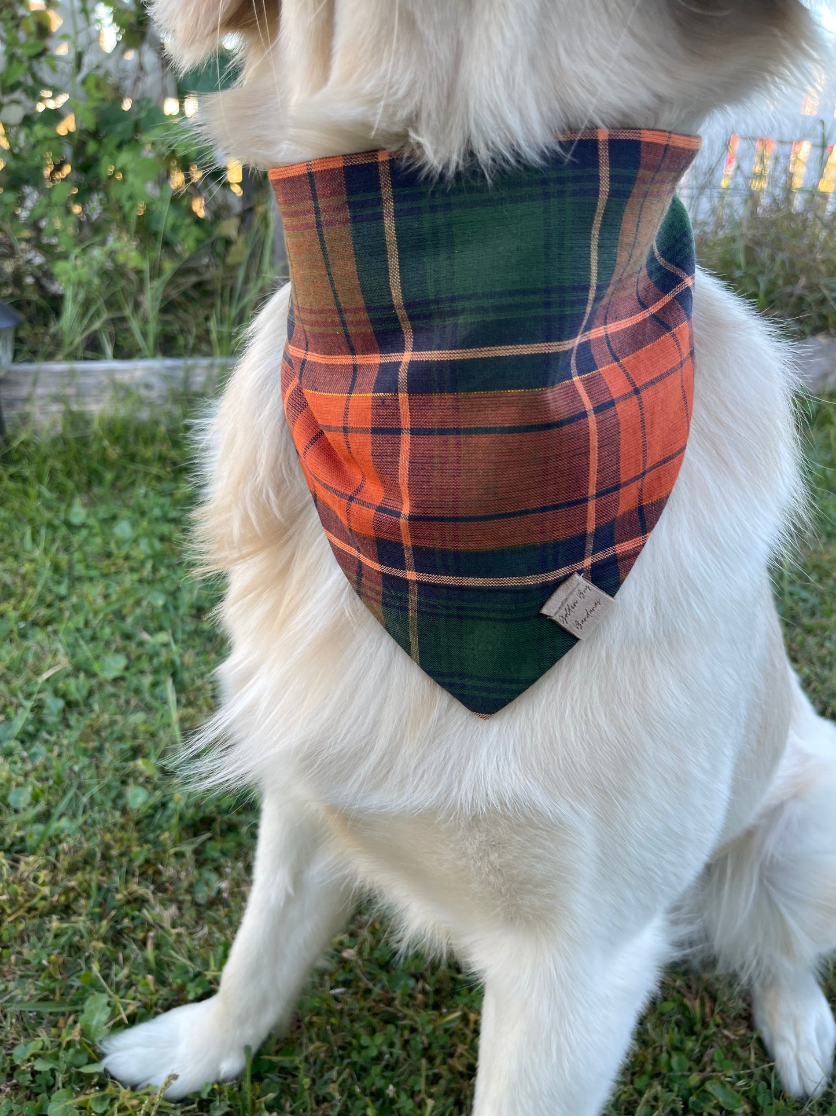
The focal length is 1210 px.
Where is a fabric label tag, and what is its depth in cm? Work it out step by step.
Position in the image: (577, 606)
Edges: (541, 608), (614, 603)
Size in the image = sqrt((614 - 541)**2 + (608 - 603)**2) = 73 px
Physical size ~ 3.7 cm
Distance = focal length * physical size / size in the image = 1210 * 3.7 / 73 = 61.3 cm
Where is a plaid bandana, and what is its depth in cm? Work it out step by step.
Position in the image: (488, 385)
Edges: (457, 698), (511, 171)
Size in the image = sqrt((511 - 457)**2 + (698 - 171)**2) = 530 px
Physical size ~ 25.8 cm
Distance = focal length * physical size / size in the image = 1210 * 25.8 / 530 = 58.9 cm
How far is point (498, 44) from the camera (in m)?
0.526
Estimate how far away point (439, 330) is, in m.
0.574
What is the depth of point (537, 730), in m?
0.617
